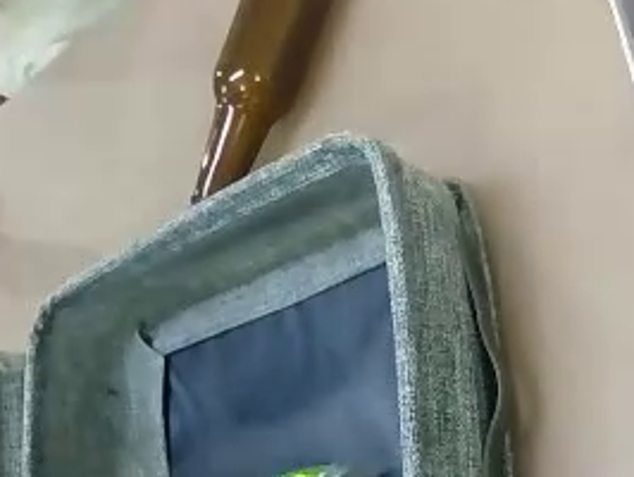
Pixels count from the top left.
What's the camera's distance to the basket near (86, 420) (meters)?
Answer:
The basket near (86, 420) sits about 0.542 m away.
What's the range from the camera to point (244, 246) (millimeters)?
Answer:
I'd say 481 mm.
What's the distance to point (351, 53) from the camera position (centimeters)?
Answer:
Roughly 53.4 cm.
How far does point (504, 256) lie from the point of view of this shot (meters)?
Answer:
Estimated at 0.419 m.
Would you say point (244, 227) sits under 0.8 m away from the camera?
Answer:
Yes.
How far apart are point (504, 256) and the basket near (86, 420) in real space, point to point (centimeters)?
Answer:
approx 29.4 cm
